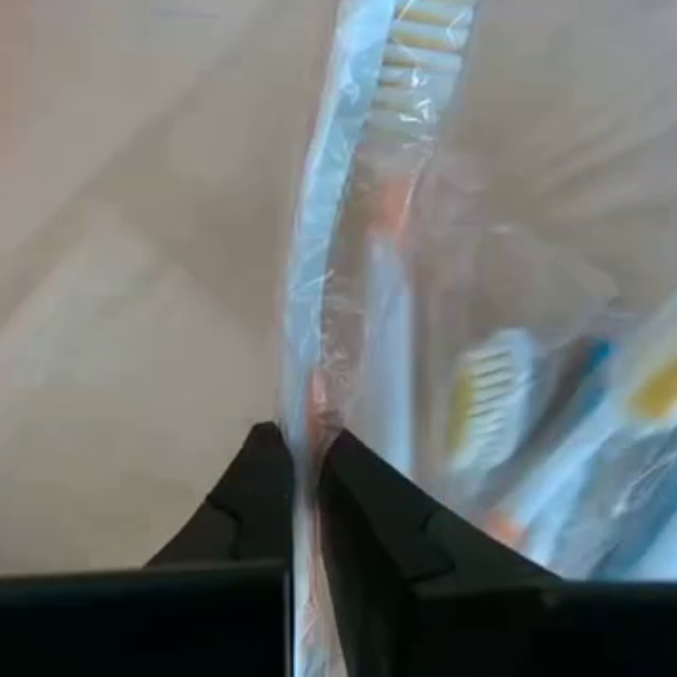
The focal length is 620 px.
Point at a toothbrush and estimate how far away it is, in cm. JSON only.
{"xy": [664, 370], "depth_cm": 11.9}
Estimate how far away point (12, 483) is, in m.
0.170
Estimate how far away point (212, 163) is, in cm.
12.9
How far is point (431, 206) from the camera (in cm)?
12.3
